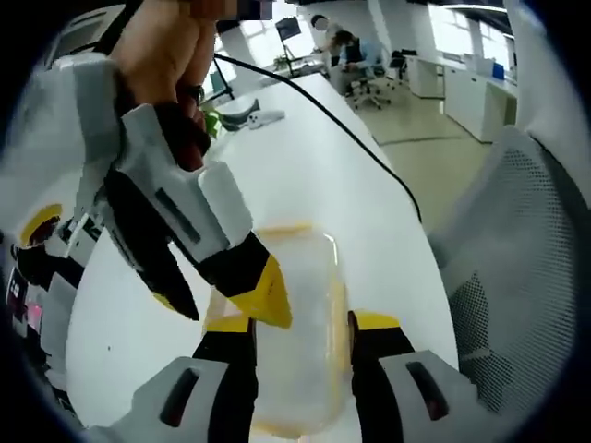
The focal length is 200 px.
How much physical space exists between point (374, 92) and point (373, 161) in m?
3.140

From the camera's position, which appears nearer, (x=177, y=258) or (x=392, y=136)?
(x=177, y=258)

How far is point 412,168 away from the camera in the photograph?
1.434m

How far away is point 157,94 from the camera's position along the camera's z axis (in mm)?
46

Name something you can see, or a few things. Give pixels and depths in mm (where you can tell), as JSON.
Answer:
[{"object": "clear plastic container", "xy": [305, 272]}, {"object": "mesh office chair", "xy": [517, 240]}, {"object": "white table", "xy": [314, 175], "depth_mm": 349}, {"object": "black cable", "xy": [350, 132]}]

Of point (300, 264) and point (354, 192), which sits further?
point (354, 192)

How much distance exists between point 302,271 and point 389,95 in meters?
3.724

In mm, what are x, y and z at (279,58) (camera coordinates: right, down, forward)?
(-432, -3390, 2988)

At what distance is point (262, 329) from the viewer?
7.78 inches

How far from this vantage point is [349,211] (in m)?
0.274

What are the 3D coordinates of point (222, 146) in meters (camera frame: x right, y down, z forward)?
(-0.273, -0.266, 0.611)

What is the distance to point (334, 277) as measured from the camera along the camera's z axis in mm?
219

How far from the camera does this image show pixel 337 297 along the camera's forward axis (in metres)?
0.202

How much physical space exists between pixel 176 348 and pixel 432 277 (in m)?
0.348

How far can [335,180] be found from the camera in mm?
326

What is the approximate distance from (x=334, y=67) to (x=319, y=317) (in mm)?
3131

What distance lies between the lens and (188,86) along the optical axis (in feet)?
0.257

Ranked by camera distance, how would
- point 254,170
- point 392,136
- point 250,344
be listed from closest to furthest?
point 250,344, point 254,170, point 392,136
